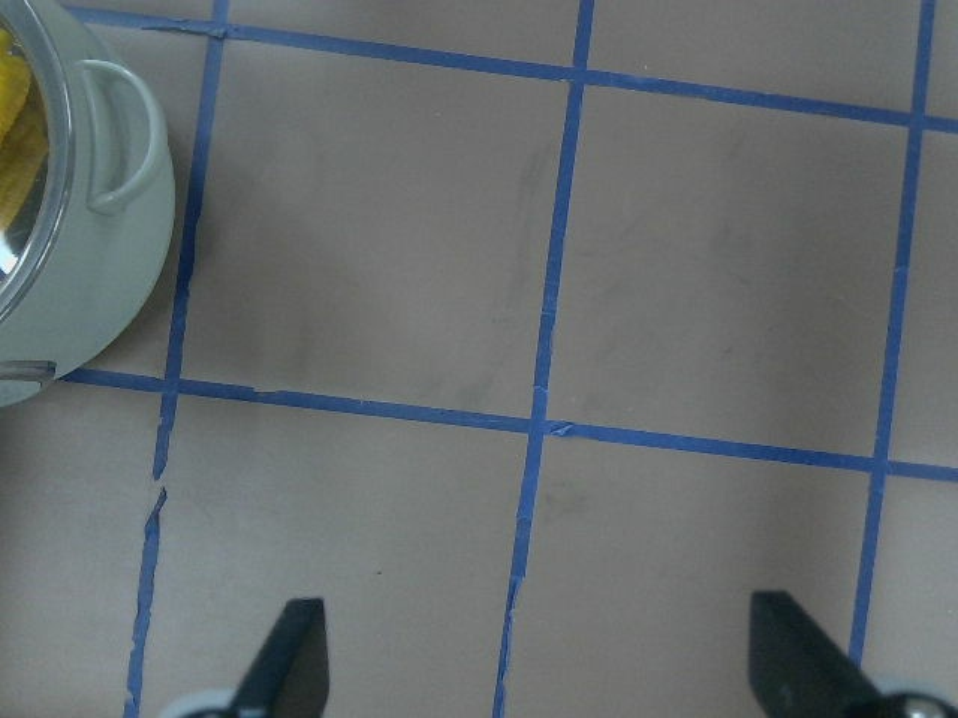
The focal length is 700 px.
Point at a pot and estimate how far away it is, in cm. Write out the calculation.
Location: (92, 255)
Opposite edges: (87, 29), (87, 361)
Apparent size = 361 - 29 = 332 px
Real size: about 18.3 cm
Depth = focal length * real size / apparent size = 700 * 18.3 / 332 = 38.6 cm
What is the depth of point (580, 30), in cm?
46.5
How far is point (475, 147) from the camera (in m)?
0.46
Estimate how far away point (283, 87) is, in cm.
45.9
